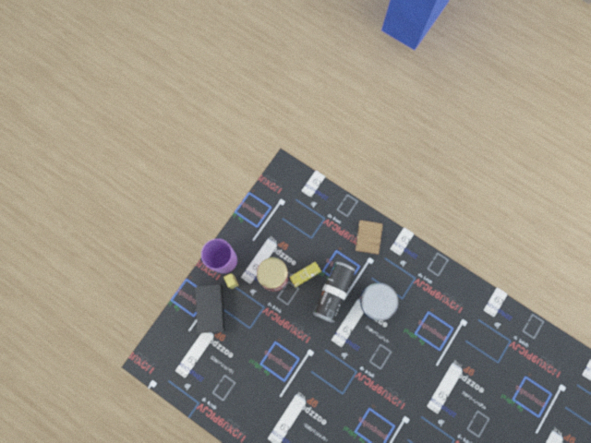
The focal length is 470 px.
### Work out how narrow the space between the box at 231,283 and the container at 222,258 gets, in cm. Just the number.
1.2

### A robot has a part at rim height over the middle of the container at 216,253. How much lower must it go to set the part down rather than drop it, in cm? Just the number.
11.4

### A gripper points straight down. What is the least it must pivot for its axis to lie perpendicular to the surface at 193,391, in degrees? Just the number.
0

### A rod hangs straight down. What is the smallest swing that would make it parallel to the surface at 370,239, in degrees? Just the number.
90

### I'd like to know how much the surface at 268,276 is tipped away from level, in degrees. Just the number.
0

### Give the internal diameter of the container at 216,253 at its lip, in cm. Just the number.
6.5

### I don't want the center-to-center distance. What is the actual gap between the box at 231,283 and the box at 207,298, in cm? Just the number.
1.7

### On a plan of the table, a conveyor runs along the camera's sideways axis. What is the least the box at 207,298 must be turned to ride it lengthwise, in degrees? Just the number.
85

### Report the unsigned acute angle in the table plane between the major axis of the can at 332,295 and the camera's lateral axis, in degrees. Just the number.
66

